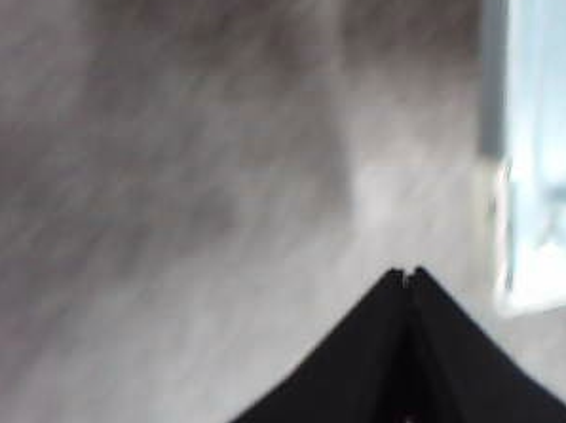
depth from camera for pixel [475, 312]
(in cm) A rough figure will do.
18
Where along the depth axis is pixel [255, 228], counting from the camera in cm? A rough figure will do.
15
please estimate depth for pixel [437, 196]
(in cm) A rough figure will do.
17
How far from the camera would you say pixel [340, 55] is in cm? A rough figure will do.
15
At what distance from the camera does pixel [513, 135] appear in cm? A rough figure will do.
12
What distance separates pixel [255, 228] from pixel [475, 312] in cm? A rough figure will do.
6
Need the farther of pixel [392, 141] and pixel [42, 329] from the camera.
pixel [392, 141]
